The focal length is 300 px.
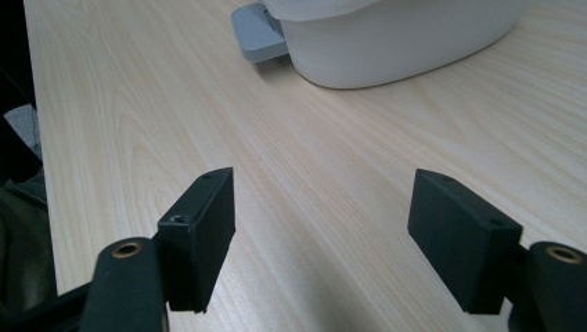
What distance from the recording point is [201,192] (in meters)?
0.079

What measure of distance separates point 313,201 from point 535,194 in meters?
0.111

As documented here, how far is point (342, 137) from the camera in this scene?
191mm

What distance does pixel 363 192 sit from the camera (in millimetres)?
167

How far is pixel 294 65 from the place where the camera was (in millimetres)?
225

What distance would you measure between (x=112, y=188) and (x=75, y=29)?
27.4cm

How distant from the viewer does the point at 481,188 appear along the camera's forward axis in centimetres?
15.6

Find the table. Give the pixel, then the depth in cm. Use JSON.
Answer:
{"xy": [140, 104], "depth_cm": 24.9}

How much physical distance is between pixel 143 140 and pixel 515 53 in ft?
0.890

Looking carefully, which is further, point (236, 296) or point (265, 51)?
point (265, 51)

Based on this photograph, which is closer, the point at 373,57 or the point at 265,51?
the point at 373,57

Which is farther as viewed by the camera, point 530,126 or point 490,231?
point 530,126

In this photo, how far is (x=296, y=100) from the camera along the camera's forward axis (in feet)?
0.716

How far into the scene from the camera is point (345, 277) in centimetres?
14.3

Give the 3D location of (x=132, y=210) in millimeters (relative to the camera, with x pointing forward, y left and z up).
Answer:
(189, 101, -28)

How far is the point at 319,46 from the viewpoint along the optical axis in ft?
0.605

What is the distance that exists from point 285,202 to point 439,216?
0.323 feet

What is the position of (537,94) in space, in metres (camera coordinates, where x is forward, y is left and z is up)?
(0.182, -0.150, 0.043)
